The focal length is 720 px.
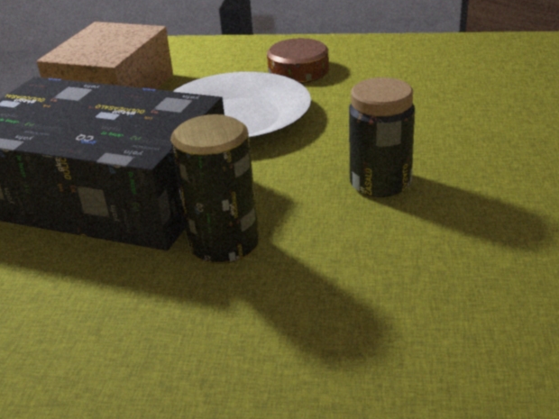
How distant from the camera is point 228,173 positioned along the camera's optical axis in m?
0.607

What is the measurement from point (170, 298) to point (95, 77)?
0.387 meters

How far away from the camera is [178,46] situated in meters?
1.119

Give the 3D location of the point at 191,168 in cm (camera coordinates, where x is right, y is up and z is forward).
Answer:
(-7.3, 3.4, 60.4)

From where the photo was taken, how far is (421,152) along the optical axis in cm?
80.5

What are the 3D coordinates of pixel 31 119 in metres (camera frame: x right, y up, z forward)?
(-0.248, 0.090, 0.730)

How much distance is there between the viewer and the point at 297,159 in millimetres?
809

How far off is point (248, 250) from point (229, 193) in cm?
6.9

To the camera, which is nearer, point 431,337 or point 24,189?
point 431,337

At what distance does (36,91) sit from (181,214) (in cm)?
23.1

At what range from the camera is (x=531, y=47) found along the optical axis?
1034mm

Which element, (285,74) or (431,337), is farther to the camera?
(285,74)

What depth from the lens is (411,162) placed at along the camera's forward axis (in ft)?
2.385

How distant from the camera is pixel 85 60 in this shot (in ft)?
2.966

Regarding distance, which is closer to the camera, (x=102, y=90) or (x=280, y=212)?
(x=280, y=212)

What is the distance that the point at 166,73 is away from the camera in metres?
1.009

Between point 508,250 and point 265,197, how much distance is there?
24.8 cm
